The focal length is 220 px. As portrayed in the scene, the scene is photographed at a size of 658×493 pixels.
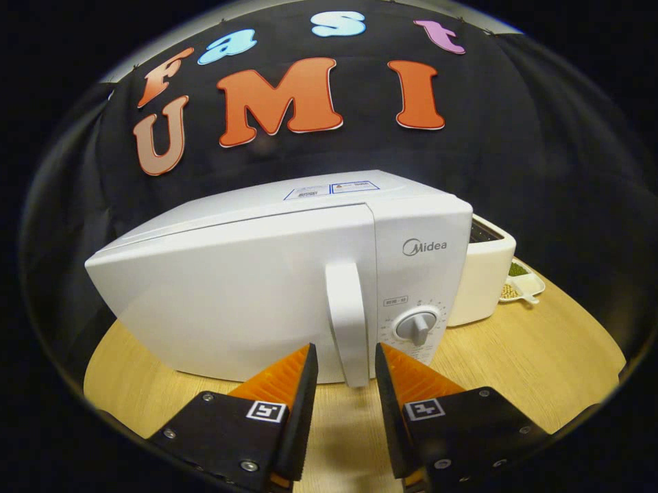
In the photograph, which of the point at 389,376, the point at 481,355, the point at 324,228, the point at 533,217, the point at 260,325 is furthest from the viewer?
the point at 533,217

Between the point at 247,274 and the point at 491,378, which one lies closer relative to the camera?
the point at 247,274

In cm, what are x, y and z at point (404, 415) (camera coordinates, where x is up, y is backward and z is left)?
(-7.8, -6.1, -2.9)

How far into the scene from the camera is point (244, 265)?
0.467 ft

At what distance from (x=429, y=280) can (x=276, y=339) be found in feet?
0.461

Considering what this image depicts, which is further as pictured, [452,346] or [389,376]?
[452,346]

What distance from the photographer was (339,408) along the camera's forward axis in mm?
197

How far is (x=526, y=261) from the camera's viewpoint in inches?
24.41

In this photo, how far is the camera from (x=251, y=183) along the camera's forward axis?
586 mm

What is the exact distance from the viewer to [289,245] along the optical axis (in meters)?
0.136

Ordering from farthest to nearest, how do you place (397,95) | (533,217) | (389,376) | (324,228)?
(533,217)
(397,95)
(324,228)
(389,376)

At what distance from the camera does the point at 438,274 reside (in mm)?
153

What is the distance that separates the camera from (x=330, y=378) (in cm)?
22.0

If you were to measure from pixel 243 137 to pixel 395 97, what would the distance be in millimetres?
435

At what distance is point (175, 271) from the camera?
0.476ft

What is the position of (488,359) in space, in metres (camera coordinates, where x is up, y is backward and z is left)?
(-0.176, -0.211, -0.216)

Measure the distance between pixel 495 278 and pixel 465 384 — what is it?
16.8 cm

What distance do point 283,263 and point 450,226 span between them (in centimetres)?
11.5

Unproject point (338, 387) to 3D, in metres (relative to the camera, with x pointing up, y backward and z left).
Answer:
(-0.202, -0.228, -0.008)

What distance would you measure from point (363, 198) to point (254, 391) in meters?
0.151

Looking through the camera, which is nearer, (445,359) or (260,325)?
(260,325)

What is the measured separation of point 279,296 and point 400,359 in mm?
95

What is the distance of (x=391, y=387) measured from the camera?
87 millimetres
